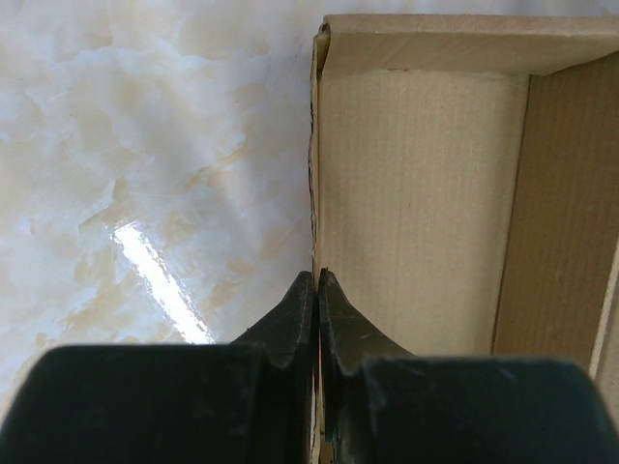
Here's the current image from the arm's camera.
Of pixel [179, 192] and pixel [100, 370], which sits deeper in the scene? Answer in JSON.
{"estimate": "pixel [179, 192]"}
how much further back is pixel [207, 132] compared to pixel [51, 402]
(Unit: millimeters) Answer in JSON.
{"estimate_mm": 118}
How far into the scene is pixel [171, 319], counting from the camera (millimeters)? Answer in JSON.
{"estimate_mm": 169}
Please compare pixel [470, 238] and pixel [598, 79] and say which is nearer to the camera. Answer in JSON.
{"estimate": "pixel [598, 79]"}
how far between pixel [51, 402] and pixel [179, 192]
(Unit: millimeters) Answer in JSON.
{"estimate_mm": 131}
